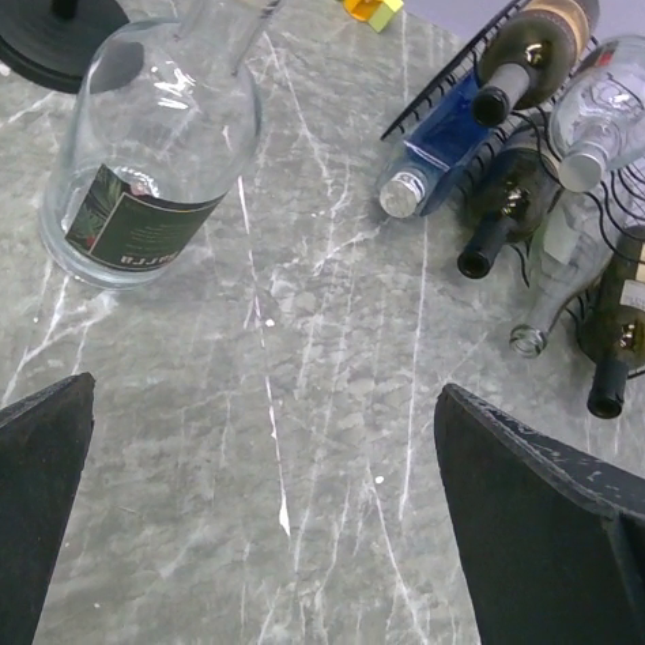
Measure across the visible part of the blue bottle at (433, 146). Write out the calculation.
True size: about 5.6 cm
Opposite edges: (411, 132), (465, 166)
Apparent size = sqrt((465 - 411)^2 + (166 - 132)^2) = 64 px
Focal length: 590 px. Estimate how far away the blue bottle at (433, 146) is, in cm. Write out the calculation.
Depth = focal length * true size / apparent size = 590 * 5.6 / 64 = 51.6 cm
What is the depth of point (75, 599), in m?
0.307
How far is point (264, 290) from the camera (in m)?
0.453
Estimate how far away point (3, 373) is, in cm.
33.2
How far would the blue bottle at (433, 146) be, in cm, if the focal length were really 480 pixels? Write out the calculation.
Depth = focal length * true size / apparent size = 480 * 5.6 / 64 = 42.0 cm
